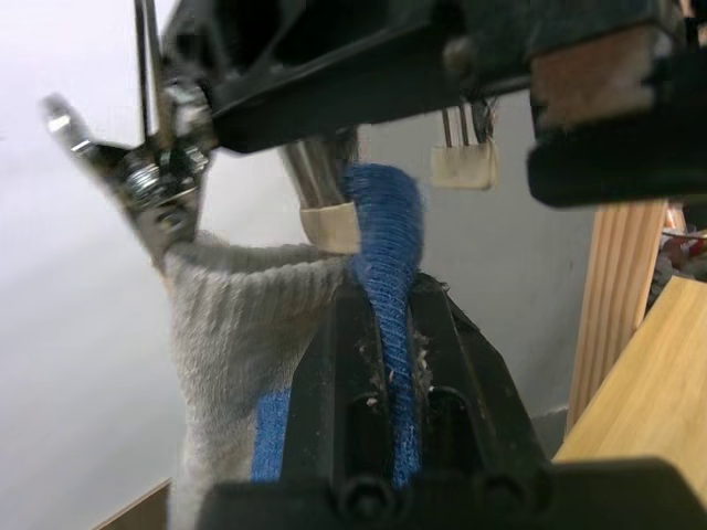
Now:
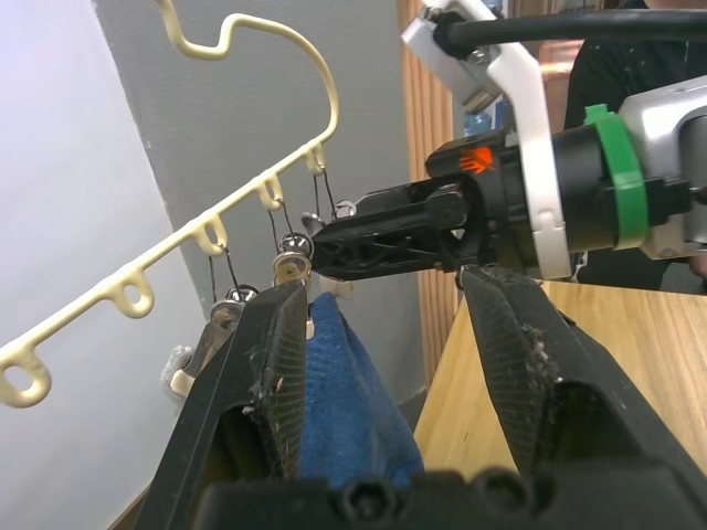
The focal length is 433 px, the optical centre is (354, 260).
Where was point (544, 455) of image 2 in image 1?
on the gripper
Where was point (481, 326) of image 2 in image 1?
on the gripper
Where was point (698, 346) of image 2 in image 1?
out of view
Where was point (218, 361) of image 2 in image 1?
on the gripper
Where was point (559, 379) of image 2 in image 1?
on the gripper
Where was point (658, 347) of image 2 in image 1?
out of view
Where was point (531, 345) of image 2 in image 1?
on the gripper
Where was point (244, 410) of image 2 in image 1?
on the gripper
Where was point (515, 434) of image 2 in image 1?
on the gripper
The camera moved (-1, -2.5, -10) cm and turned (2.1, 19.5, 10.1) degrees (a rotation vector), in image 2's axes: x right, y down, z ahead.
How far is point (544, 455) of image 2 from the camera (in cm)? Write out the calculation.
In image 1: it moves with the camera, so can't triangulate
Depth ≈ 6.9 cm
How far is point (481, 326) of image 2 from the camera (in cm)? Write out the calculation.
In image 1: it moves with the camera, so can't triangulate
Depth ≈ 9.3 cm
